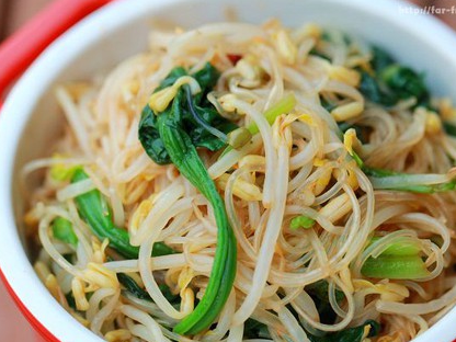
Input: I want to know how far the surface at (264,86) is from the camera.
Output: 351mm
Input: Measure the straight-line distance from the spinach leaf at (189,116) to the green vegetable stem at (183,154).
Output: 11mm
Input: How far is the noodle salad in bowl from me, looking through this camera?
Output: 325mm
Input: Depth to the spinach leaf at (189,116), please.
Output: 336mm
